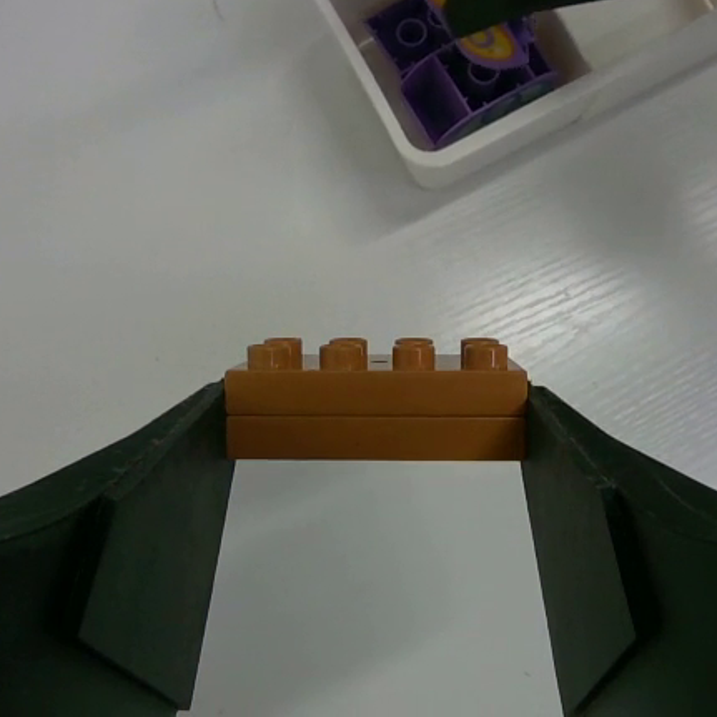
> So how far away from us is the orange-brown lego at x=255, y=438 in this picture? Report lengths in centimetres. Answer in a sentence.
The orange-brown lego at x=255, y=438 sits 13.6 centimetres from the camera.
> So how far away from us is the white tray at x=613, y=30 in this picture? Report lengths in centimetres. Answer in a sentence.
The white tray at x=613, y=30 sits 31.1 centimetres from the camera.
